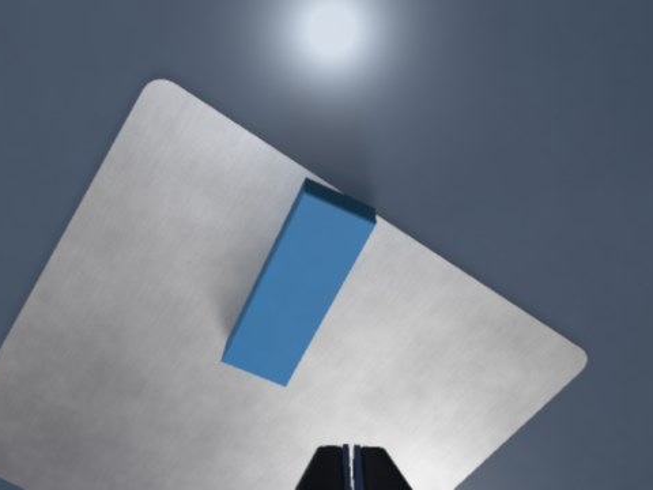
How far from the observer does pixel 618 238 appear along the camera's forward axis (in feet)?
1.06

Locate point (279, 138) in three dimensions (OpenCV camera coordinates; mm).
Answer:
(-22, -50, 305)

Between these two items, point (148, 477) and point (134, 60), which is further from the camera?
point (148, 477)

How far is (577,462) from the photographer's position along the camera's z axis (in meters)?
0.39

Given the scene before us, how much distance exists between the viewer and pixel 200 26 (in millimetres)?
284

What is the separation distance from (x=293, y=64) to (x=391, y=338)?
152mm

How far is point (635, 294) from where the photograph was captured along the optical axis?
0.34m

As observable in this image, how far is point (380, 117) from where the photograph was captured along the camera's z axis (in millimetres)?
300

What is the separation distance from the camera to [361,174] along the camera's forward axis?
1.025 ft

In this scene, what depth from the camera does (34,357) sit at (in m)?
0.36

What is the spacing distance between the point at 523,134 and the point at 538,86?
22 mm

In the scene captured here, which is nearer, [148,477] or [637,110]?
[637,110]

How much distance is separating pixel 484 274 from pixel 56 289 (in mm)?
224

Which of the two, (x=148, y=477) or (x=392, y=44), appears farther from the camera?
(x=148, y=477)

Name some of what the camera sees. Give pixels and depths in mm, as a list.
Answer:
- block (298, 282): 315 mm

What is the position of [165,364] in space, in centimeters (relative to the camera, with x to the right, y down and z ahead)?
(-9.0, 6.6, 36.2)

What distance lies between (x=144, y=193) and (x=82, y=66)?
65 mm

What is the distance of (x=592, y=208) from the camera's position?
317 millimetres
